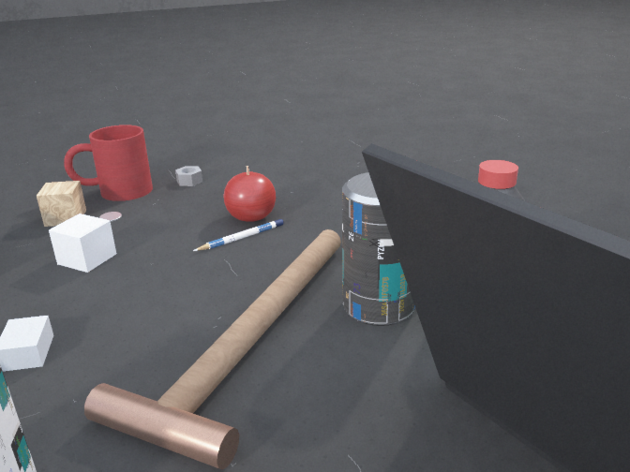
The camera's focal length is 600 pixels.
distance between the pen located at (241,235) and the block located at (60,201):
9 inches
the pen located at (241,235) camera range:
27 inches
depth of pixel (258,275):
24 inches
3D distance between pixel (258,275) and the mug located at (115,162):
11 inches
